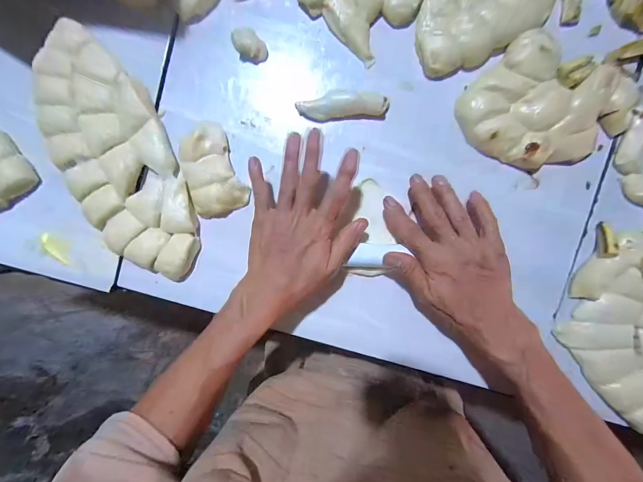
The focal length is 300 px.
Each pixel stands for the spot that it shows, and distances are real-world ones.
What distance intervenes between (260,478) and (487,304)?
0.809ft

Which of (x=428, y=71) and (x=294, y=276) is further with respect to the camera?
(x=428, y=71)

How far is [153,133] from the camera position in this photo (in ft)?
1.059

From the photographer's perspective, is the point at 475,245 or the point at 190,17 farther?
the point at 190,17

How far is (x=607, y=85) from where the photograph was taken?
1.003ft

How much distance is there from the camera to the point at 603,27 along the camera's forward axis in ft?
1.045

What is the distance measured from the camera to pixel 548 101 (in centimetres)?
30.5

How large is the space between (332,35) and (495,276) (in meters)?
0.303

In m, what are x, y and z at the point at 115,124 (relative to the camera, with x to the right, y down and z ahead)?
(-0.220, -0.124, 0.316)

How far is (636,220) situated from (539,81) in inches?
7.24

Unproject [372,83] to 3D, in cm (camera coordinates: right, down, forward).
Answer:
(5.7, -17.5, 32.8)

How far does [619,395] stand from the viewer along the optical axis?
0.336m

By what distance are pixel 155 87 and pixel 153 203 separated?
13.0cm

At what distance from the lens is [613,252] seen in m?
0.314

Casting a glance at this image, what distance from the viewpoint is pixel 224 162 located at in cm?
32.3

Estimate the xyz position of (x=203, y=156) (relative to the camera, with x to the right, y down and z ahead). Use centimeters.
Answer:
(-12.5, -8.9, 31.3)

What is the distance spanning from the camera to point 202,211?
0.327m

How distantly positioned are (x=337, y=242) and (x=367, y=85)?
0.181 m

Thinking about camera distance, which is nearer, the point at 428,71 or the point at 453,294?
the point at 453,294

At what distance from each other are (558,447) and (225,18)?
1.707ft

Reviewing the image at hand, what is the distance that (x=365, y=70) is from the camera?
32.6 centimetres
